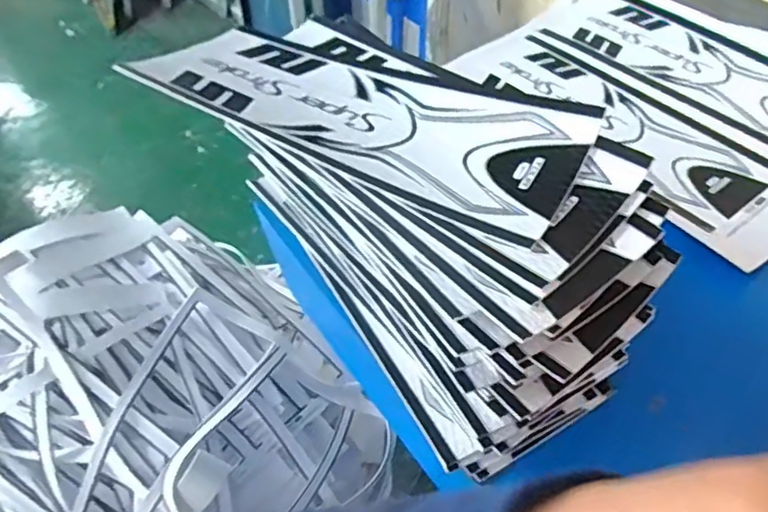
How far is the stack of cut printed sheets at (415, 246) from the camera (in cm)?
36.5
